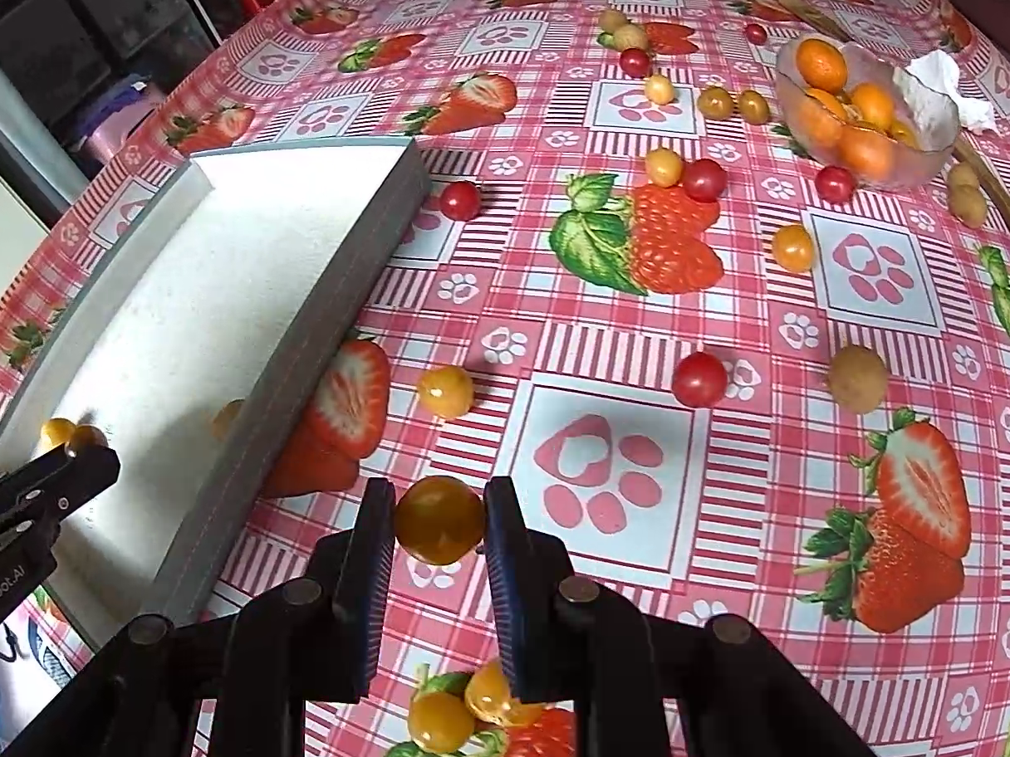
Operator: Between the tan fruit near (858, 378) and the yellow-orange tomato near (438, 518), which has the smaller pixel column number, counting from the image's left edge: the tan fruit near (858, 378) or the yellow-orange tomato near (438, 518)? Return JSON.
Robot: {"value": "the yellow-orange tomato"}
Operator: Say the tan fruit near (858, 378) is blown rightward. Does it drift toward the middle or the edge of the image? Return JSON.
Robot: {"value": "the edge"}
